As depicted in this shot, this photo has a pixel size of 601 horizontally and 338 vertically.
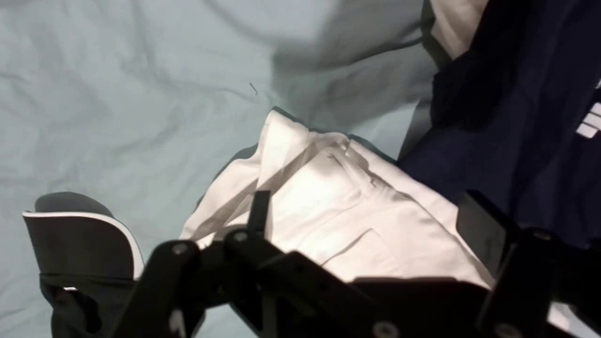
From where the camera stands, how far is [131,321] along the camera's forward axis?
8.0cm

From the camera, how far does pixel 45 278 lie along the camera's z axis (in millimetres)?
394

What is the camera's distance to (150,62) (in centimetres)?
34.4

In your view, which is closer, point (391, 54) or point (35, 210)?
point (391, 54)

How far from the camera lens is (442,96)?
0.284m

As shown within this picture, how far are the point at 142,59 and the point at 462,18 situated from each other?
291 mm

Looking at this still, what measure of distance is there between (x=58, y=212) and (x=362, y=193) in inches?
12.71

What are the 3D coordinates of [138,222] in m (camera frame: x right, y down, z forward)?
(-0.191, 0.061, 0.402)

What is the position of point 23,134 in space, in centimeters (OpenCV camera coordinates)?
(-31.7, -4.1, 39.3)

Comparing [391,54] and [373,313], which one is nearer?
[373,313]

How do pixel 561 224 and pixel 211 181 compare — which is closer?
pixel 561 224

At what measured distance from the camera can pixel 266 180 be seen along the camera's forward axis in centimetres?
33.7

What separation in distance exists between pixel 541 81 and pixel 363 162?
15.1 cm

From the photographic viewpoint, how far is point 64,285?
39.6cm

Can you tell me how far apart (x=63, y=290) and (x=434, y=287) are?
457 millimetres

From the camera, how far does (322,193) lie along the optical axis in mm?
307

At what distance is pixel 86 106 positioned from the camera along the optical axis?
0.371 meters

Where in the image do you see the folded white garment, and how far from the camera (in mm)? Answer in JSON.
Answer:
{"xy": [329, 211], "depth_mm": 319}
